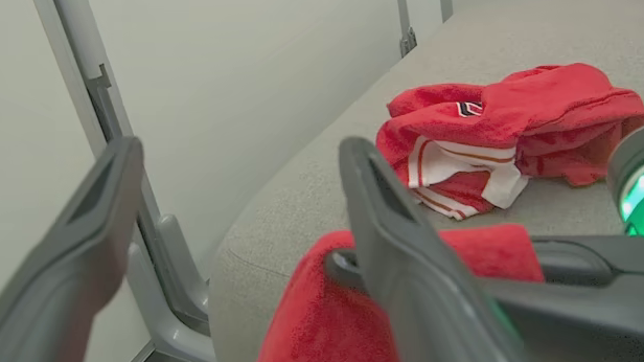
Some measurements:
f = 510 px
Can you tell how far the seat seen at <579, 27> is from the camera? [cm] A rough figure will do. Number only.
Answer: 79
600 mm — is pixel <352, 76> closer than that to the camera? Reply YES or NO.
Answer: NO.
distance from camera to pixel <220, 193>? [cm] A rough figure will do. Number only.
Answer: 92
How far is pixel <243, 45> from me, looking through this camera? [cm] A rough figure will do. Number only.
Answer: 92
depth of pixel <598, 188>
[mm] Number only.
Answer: 443
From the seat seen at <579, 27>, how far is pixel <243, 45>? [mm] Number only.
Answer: 548
